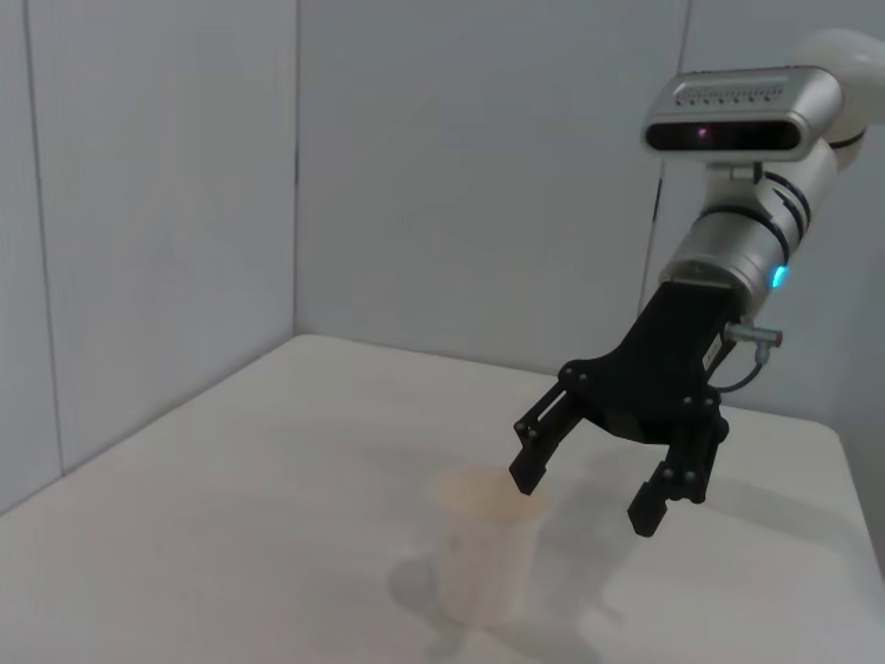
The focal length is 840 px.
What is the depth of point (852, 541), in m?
0.643
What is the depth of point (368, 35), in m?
0.878
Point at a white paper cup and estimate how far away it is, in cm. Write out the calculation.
Position in the image: (490, 524)
Opposite edges: (490, 466), (490, 625)
Size in pixels = 625 - 466 = 159 px
Actual size: about 9.6 cm
Depth = focal length * actual size / size in pixels = 840 * 9.6 / 159 = 50.7 cm
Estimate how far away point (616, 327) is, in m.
0.896
